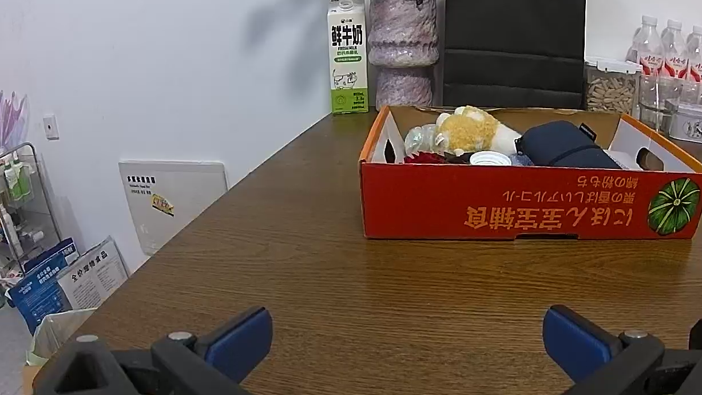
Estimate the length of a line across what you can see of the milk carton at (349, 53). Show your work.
True span ≈ 7.4 cm
Edges: (328, 55), (366, 53)
Span in the image = √((366 − 328)² + (55 − 53)²) = 38 px
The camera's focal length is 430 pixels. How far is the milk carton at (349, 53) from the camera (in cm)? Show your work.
Distance = focal length × true span / span in the image = 430 × 7.4 / 38 = 83.7 cm
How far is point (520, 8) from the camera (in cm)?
68.6
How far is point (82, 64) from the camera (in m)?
1.007
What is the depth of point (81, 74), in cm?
102.3
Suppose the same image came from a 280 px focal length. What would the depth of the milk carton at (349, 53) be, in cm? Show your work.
Distance = focal length × true span / span in the image = 280 × 7.4 / 38 = 54.5 cm
